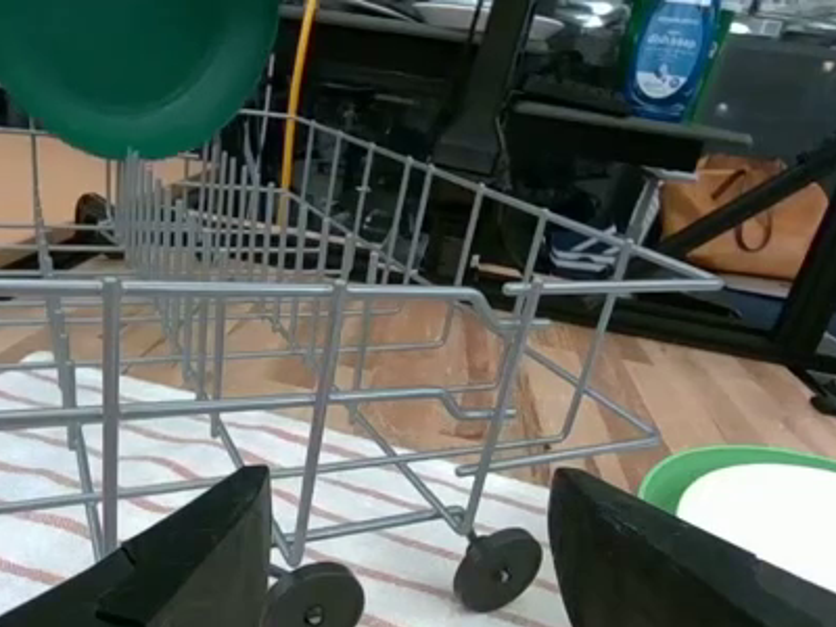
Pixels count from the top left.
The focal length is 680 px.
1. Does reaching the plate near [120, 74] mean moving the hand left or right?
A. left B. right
A. left
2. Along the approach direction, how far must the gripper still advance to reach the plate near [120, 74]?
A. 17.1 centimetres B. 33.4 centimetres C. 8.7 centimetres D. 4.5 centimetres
B. 33.4 centimetres
